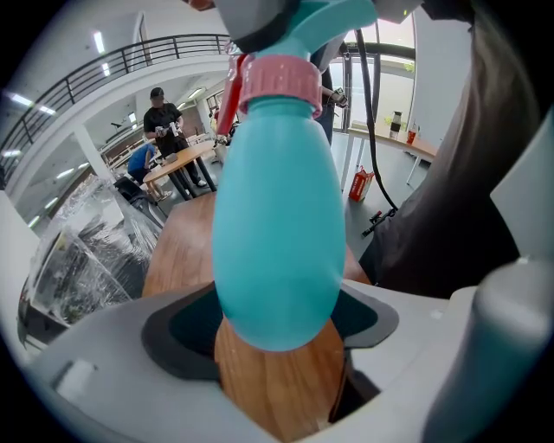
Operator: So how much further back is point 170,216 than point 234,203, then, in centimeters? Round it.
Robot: 41
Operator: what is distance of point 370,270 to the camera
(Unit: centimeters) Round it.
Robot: 30
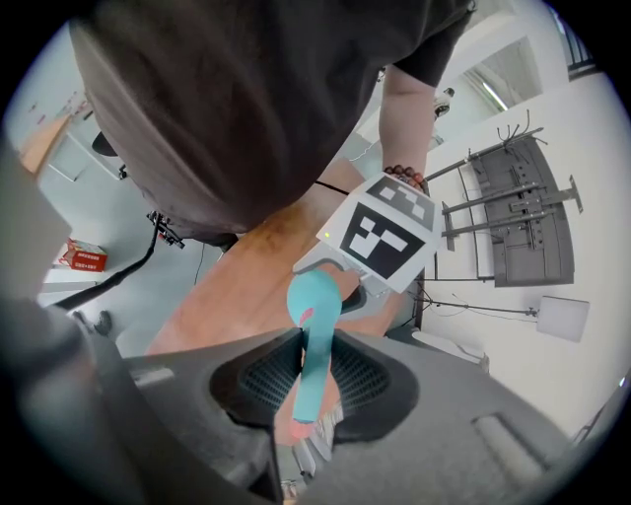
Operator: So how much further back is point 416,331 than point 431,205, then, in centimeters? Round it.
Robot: 123
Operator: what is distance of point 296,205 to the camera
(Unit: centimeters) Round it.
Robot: 43
